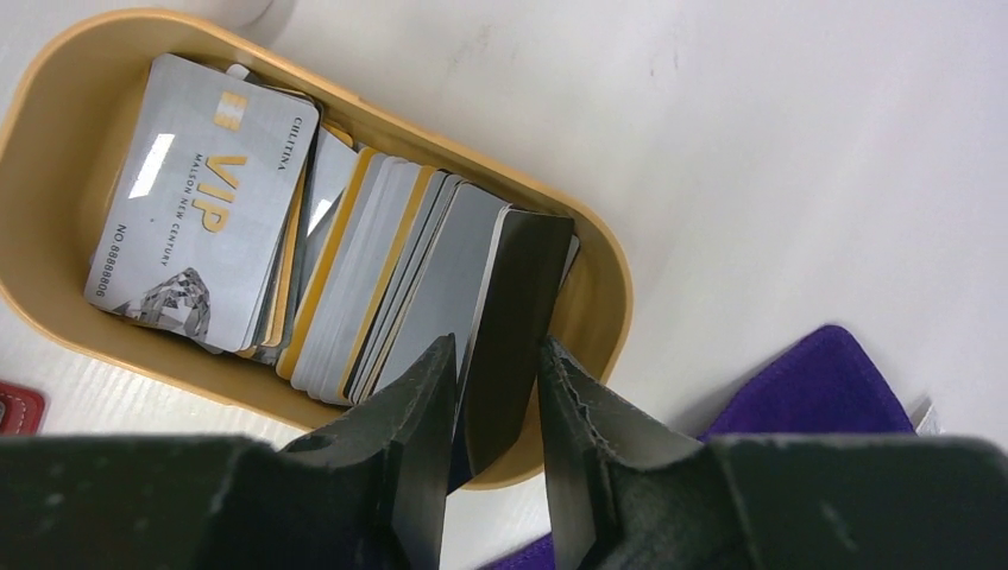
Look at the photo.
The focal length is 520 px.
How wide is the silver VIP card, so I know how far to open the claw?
54 mm
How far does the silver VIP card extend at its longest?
86 mm
